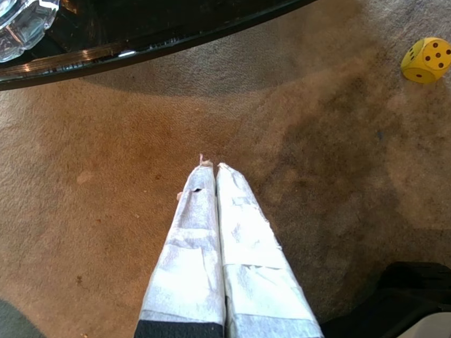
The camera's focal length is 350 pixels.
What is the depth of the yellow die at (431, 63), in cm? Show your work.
True size ≈ 6.5 cm
Edge pixels: (413, 45), (442, 75)
Apparent size = √((442 - 413)² + (75 - 45)²) = 42 px
Distance = focal length · true size / apparent size = 350 · 6.5 / 42 = 54.2 cm
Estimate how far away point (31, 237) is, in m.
0.599
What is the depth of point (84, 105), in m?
0.595
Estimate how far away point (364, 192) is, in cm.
58.6
